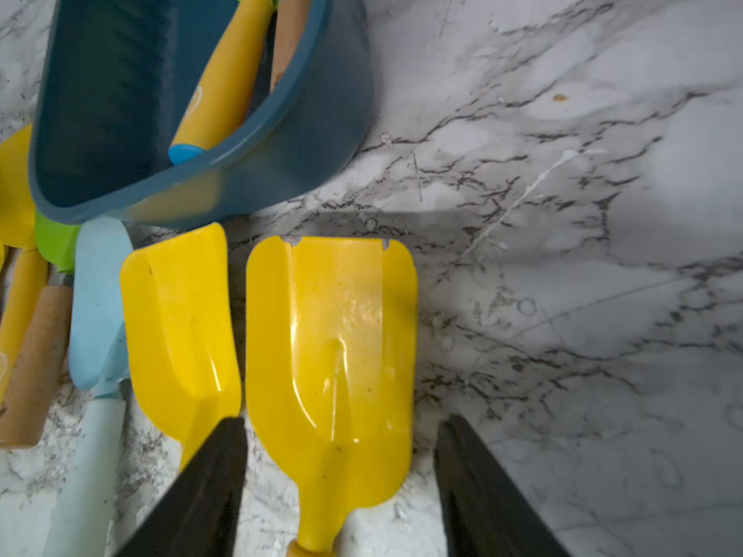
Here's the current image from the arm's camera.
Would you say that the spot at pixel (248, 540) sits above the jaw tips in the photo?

No.

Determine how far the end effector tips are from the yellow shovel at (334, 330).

47mm.

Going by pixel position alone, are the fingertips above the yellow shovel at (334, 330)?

No.

